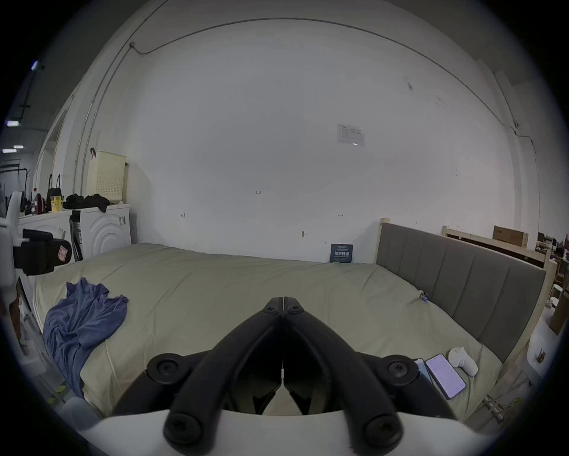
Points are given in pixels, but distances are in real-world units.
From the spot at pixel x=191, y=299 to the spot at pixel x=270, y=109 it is 1361 mm.
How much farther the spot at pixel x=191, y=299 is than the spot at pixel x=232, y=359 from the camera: 511 mm.
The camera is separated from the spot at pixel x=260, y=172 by 1188 mm.
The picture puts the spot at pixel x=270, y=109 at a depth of 1113 mm.
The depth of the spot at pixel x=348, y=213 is 1206 mm.
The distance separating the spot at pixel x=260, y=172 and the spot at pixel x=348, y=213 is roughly 719 mm.
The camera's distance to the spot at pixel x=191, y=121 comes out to 1139 mm.
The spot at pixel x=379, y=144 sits 1113 mm from the camera.
